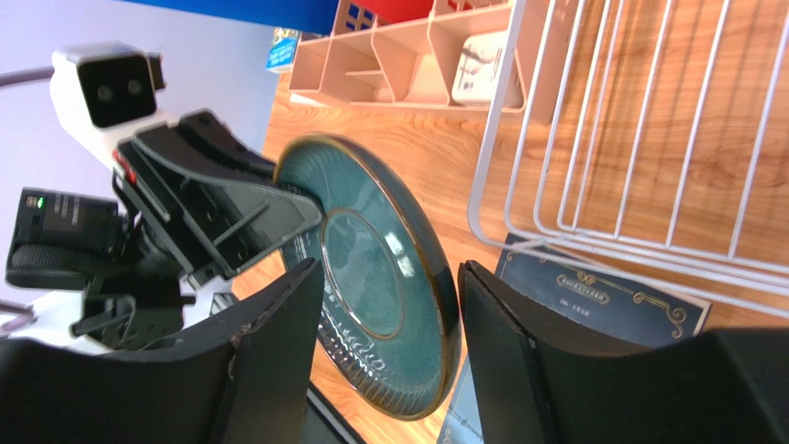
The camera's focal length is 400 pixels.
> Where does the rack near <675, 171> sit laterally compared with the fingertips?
To line the gripper up with the rack near <675, 171>, it needs to move 0.196 metres to the right.
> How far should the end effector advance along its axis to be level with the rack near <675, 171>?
Along the gripper's pointing direction, the rack near <675, 171> lies ahead of the fingertips by 0.115 metres.
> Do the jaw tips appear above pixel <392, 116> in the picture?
No.
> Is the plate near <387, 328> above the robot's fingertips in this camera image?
No.
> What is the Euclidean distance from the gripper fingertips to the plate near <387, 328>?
Measured from the fingertips, the plate is 0.055 metres away.
